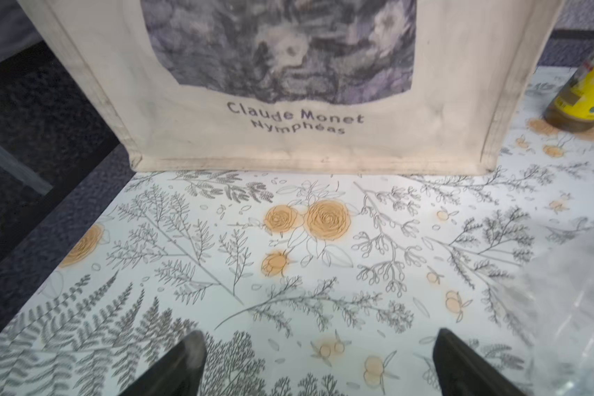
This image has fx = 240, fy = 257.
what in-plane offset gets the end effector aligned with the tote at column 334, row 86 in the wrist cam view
The alignment correction needed for the tote at column 334, row 86 in the gripper's own frame is 0.011 m to the right and 0.085 m up.
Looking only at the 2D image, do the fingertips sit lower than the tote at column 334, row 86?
Yes.
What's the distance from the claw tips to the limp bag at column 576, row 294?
The separation between the fingertips and the limp bag at column 576, row 294 measures 0.187 m.
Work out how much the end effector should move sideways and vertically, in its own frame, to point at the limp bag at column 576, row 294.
The alignment correction needed for the limp bag at column 576, row 294 in the tool frame is 0.176 m to the right and 0.033 m down.
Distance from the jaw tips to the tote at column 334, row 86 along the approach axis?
The along-axis distance from the fingertips to the tote at column 334, row 86 works out to 0.098 m.
